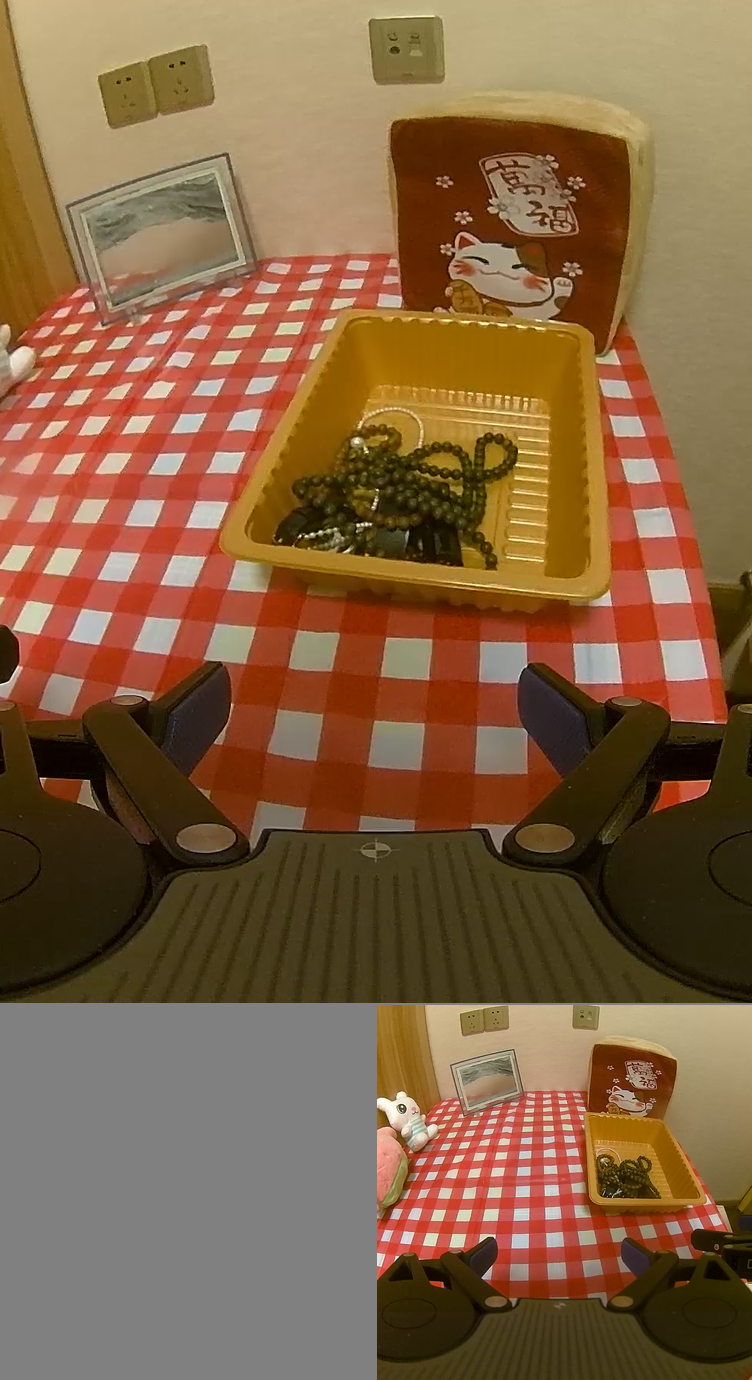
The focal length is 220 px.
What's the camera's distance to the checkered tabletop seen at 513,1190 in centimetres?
about 40.2 centimeters
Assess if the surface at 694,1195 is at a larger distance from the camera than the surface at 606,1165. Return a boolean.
false
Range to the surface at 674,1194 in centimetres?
about 39.3 centimeters
